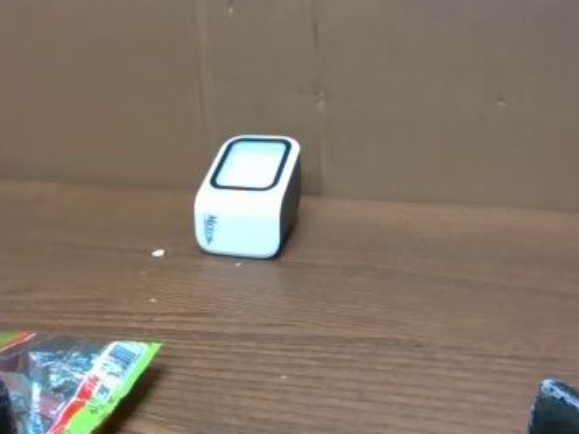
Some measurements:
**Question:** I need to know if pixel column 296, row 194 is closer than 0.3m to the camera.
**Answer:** No

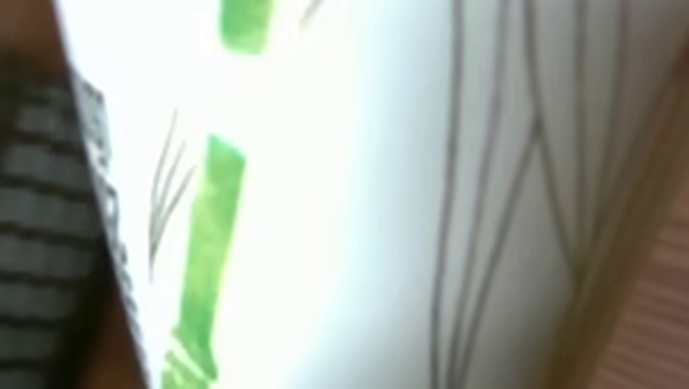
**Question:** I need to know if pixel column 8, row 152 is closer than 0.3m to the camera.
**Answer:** No

